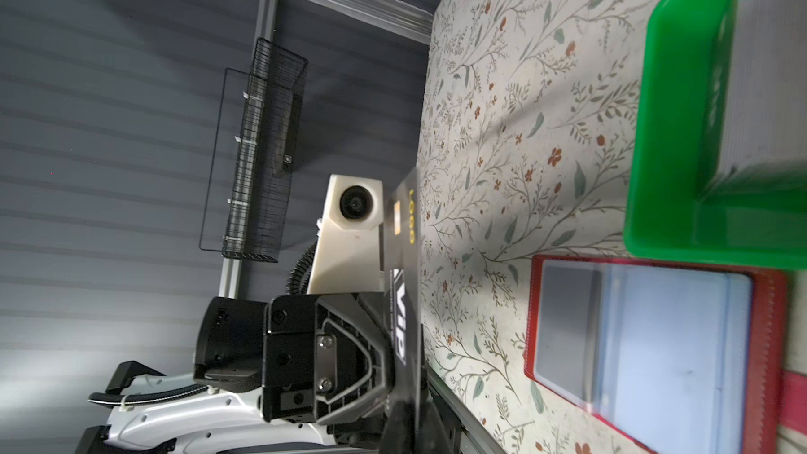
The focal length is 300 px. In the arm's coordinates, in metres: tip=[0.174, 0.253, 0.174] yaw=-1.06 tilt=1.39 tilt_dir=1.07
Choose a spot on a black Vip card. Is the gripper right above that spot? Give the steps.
Black Vip card: pixel (404, 262)
Going straight down, the gripper lands at: (730, 419)
Error right in the image ≈ 0.016 m (measured parallel to the ground, though from here the point appears left of the landing spot)
Error up in the image ≈ 0.041 m
Image right, in the arm's axes = (cos(yaw), sin(yaw)) = (cos(-1.06), sin(-1.06)) = (0.489, -0.872)
Image up, in the arm's axes = (-sin(yaw), cos(yaw)) = (0.872, 0.489)
Move = error right × image right + error up × image up = 0.016 × (0.489, -0.872) + 0.041 × (0.872, 0.489) = (0.044, 0.006) m
New position = tip + move = (0.174, 0.253) + (0.044, 0.006) = (0.218, 0.259) m
Length of the move = √(0.044² + 0.006²) = 0.044 m
Lined up (within 0.02 m)? 0.044 ≥ 0.02, so no
